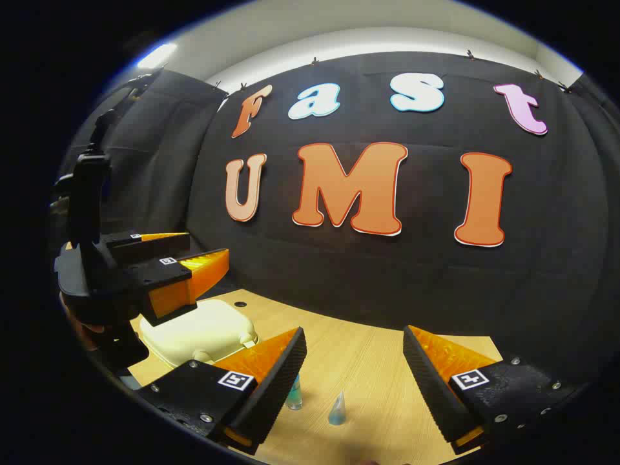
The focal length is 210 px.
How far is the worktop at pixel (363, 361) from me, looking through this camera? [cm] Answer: The worktop at pixel (363, 361) appears at a camera distance of 42.2 centimetres.
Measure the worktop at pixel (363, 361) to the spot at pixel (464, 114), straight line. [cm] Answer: The direct distance between the worktop at pixel (363, 361) and the spot at pixel (464, 114) works out to 83.3 centimetres.
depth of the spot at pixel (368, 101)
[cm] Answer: The spot at pixel (368, 101) lies at roughly 53.1 centimetres from the camera.
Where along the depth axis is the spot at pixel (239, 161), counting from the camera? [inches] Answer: Along the camera's viewing axis, the spot at pixel (239, 161) is 32.0 inches out.
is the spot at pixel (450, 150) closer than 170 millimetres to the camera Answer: Nope.
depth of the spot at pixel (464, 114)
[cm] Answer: The spot at pixel (464, 114) is at a depth of 38.2 centimetres.
